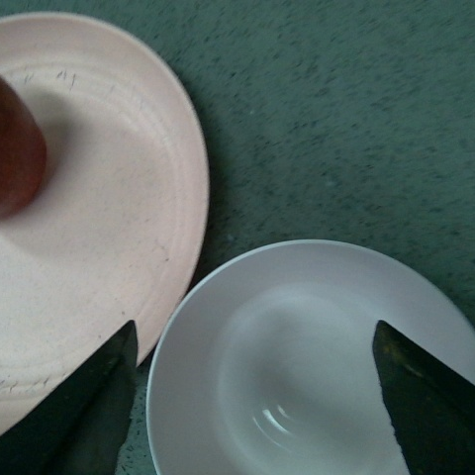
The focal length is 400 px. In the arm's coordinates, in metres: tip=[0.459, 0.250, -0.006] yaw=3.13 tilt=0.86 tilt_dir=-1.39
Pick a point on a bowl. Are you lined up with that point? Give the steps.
Bowl: pixel (295, 367)
Going straight down, the gripper lands at: (271, 349)
Error right in the picture ≈ 0.011 m
Error up in the picture ≈ -0.008 m
Picture right, in the arm's axes = (cos(yaw), sin(yaw)) = (cos(3.13), sin(3.13)) = (-1.000, 0.012)
Picture up, in the arm's axes = (-sin(yaw), cos(yaw)) = (-0.012, -1.000)
Move = error right · picture right + error up · picture up = 0.011 · (-1.000, 0.012) + (-0.008) · (-0.012, -1.000) = (-0.011, 0.008) m
New position = tip + move = (0.459, 0.250) + (-0.011, 0.008) = (0.448, 0.258) m
Distance to move = √((-0.011)² + 0.008²) = 0.014 m
Lined up (within 0.02 m)? 0.014 < 0.02, so yes
